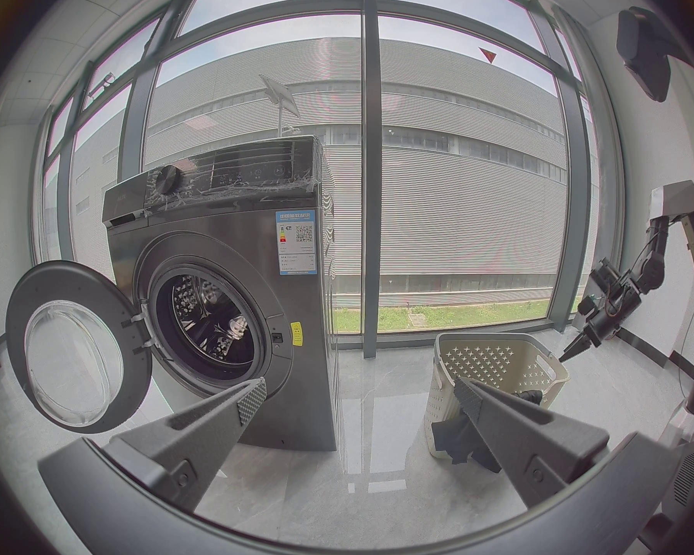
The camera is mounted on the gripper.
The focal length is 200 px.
Which is at less depth: the point at (282, 243) or the point at (354, 256)?
(1) the point at (282, 243)
(2) the point at (354, 256)
Answer: (1)
By what amount is the point at (454, 253) deeper than the point at (352, 457)?
(1) 28 cm
(2) 8 cm
(3) 15 cm
(4) 51 cm
Answer: (4)
Between the point at (405, 259) and the point at (279, 171), what's closest to the camera?
(1) the point at (279, 171)
(2) the point at (405, 259)
Answer: (1)
The point at (454, 253) and the point at (347, 338): distance?
(1) 42 cm
(2) 77 cm
(3) 23 cm
(4) 12 cm
Answer: (2)
In this picture, how far from the camera is the point at (347, 338)?
(1) 214 cm
(2) 113 cm
(3) 31 cm
(4) 59 cm
Answer: (2)
Please determine how far apart the point at (279, 171) and the point at (354, 256) are.
(1) 72 cm
(2) 51 cm
Answer: (1)
